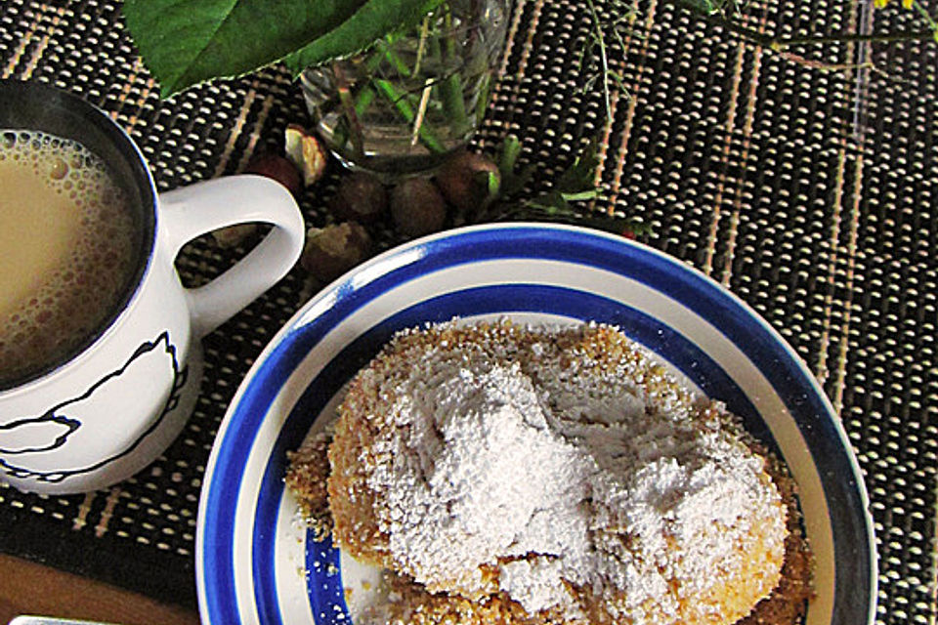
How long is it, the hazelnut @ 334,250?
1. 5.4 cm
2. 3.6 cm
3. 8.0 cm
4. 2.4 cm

4

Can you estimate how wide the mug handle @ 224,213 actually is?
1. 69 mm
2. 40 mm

2

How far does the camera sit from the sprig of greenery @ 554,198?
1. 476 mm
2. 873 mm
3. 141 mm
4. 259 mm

1

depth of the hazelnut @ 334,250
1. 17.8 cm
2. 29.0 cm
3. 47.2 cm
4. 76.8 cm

3

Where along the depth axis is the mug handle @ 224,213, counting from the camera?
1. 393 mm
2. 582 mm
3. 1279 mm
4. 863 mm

1

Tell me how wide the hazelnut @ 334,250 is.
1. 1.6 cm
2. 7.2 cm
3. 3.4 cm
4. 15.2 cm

1

